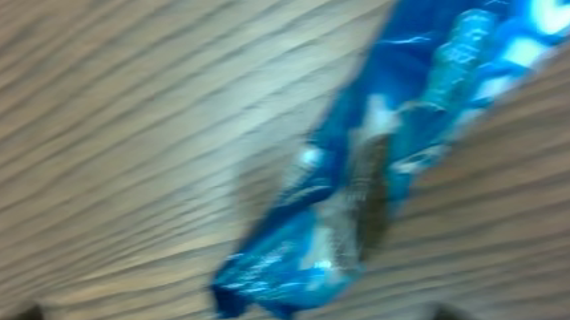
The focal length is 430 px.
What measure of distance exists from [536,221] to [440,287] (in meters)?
0.043

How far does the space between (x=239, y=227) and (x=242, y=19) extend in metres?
0.086

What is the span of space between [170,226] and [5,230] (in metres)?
0.085

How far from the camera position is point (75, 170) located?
0.612 ft

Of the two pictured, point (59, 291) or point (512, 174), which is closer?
point (512, 174)

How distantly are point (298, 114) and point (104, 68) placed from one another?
3.41 inches

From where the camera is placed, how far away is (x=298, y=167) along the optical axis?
0.176 m

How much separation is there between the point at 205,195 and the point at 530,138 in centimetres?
12.6

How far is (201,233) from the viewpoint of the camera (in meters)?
0.184

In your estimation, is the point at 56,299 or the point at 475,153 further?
the point at 56,299

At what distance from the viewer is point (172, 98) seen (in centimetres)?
17.9

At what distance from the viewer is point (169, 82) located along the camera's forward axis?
0.585 feet

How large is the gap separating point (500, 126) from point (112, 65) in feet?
0.514

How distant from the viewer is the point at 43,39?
0.182m

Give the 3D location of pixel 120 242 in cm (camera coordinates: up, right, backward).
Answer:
(-3.7, -7.5, -18.8)

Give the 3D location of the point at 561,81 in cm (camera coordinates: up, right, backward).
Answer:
(2.8, 9.8, -16.6)

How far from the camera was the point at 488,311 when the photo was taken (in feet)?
0.578

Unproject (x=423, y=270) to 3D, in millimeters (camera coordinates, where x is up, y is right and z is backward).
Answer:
(-44, 54, -177)

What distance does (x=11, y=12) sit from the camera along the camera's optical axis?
18.2 cm

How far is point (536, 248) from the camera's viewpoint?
0.565 ft
